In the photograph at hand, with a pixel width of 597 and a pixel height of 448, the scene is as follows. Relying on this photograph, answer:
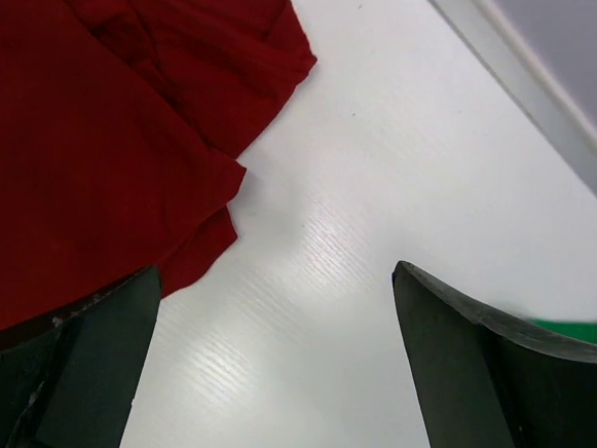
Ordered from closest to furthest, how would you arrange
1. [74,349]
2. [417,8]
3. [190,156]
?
[74,349] < [190,156] < [417,8]

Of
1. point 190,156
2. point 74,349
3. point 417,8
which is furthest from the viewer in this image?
point 417,8

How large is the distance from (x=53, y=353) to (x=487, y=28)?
0.970 feet

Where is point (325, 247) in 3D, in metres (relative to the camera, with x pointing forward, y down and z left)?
(0.271, 0.015, -0.018)

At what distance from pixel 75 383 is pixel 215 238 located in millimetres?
159

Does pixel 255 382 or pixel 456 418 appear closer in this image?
pixel 456 418

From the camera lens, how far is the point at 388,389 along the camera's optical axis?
0.963 feet

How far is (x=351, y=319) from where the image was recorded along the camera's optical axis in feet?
0.923

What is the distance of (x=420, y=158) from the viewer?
0.270 meters

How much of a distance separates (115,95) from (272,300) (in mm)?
158

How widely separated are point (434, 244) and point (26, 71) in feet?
0.883

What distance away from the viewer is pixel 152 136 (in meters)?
0.225

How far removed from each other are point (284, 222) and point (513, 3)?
203 mm

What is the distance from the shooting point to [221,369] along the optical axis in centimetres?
27.5

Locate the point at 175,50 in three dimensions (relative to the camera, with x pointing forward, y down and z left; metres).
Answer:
(0.231, -0.100, 0.071)

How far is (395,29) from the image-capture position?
25.5 centimetres

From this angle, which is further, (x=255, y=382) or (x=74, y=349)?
(x=255, y=382)

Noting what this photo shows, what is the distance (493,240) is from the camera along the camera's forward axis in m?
0.286

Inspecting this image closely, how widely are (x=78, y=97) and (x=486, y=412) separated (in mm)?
240

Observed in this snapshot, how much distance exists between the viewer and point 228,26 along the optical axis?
22.7cm

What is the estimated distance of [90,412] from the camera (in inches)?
3.79

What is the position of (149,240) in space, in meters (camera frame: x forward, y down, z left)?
(0.229, 0.010, 0.085)
